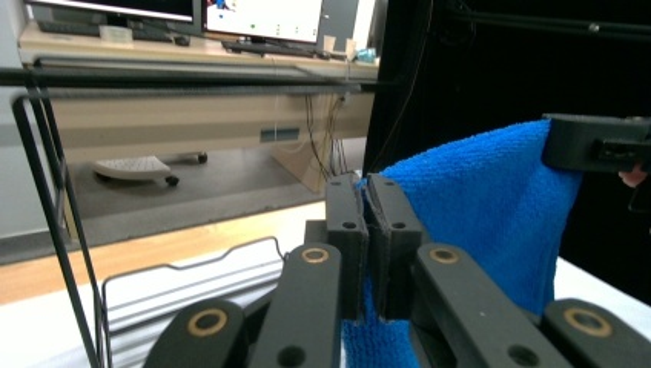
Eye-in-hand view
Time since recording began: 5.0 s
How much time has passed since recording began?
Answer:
5.0 s
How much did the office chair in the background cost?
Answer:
The photo can't tell us what the chair cost.
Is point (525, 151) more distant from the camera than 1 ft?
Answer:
Nope.
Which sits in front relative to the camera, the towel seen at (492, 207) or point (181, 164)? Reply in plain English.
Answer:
It looks like the towel seen at (492, 207) is nearer.
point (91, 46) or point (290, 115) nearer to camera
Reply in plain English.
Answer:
Point (91, 46), it seems.
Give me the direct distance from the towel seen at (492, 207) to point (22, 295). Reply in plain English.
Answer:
I get 1.6 ft.
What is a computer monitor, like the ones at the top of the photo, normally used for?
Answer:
It is normally used for displaying images, text and video from a computer.
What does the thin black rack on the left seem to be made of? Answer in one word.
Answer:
Metal
